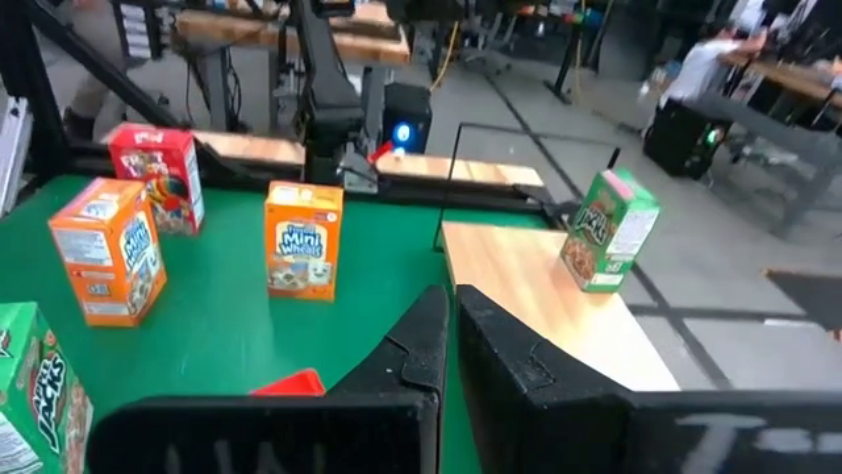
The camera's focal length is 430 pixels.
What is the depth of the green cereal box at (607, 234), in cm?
46.6
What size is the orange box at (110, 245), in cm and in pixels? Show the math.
True size ≈ 13.4 cm
Opposite edges: (89, 185), (139, 324)
Apparent size = √((139 − 89)² + (324 − 185)²) = 148 px
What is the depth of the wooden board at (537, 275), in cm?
48.9
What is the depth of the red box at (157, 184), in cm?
49.8
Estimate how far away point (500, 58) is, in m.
4.651
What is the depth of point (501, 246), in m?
0.539
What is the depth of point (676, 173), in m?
3.074
